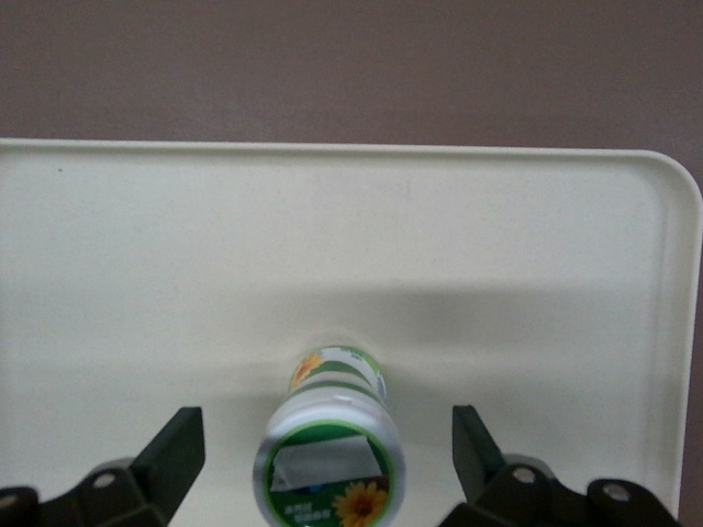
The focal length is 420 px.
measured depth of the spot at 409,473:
23.5 cm.
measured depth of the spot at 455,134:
22.2 cm.
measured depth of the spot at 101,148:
21.5 cm.
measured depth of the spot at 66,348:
22.7 cm.
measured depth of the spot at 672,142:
22.3 cm.
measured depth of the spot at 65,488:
23.4 cm.
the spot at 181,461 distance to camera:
12.1 cm.
